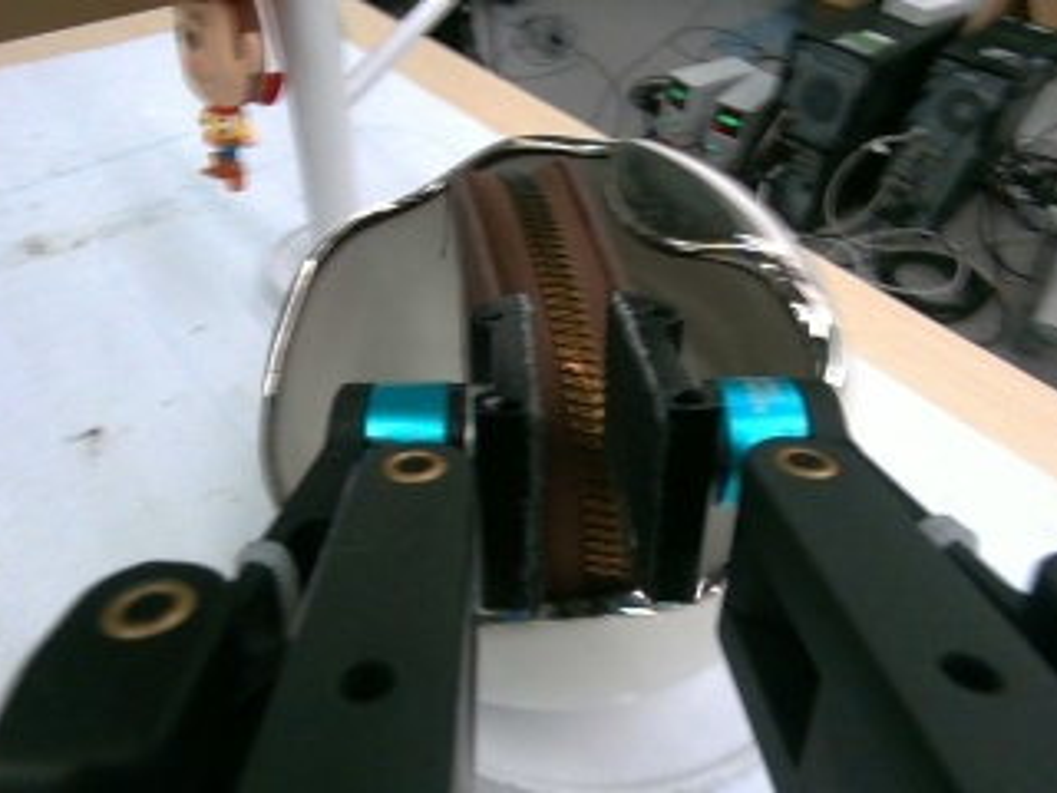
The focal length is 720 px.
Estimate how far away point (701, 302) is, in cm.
14.7
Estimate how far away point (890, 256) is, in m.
1.402
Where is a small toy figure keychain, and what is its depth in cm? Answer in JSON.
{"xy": [236, 74], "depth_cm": 20.3}
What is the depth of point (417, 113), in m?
0.407
